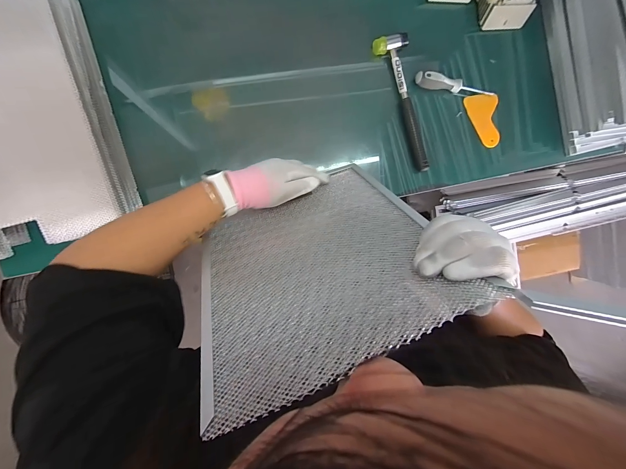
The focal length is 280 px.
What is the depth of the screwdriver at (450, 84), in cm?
51.4
